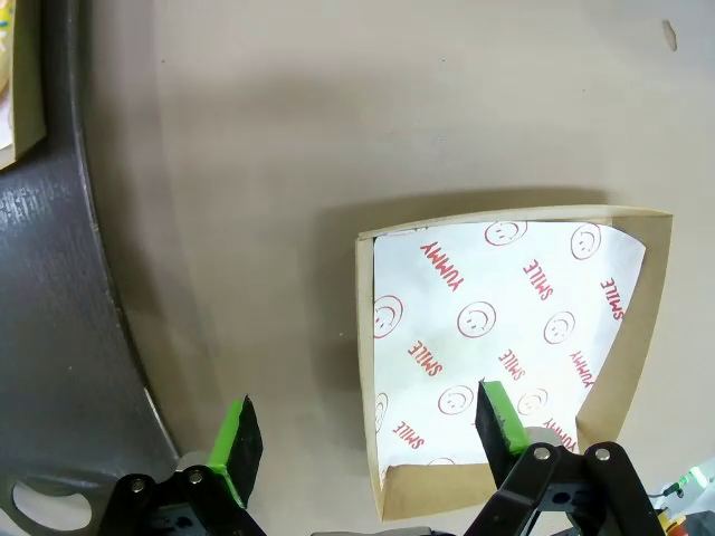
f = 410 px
Tell me the distance between the camera and the spot at pixel x=208, y=207. Measure in millimeters. Leave out the unit.
145
Find the distance between the spot at pixel x=435, y=355 and the spot at pixel x=574, y=79. Measure in millimeters. Leave out the unit.
135
Do you see an empty box anywhere? Yes or no?
Yes.
